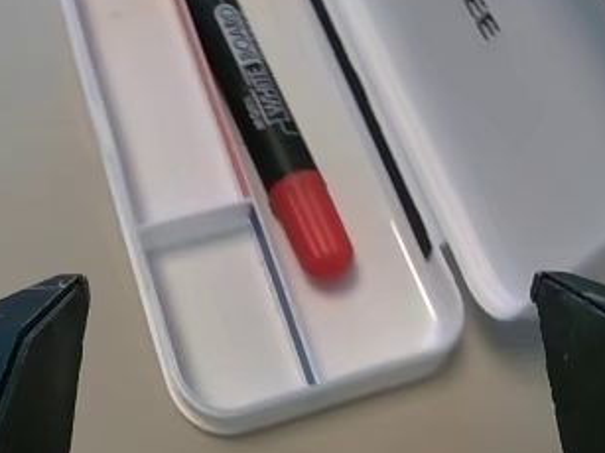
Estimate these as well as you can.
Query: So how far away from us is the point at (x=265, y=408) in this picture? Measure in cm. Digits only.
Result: 20.6
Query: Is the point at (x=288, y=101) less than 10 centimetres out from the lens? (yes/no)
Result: No.
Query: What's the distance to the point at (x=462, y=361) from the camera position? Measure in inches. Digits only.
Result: 9.1
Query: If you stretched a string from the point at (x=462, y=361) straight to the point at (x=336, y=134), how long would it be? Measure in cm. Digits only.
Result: 8.3
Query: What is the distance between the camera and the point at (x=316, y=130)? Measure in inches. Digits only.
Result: 10.2
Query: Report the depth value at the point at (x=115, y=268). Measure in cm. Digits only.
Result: 23.1
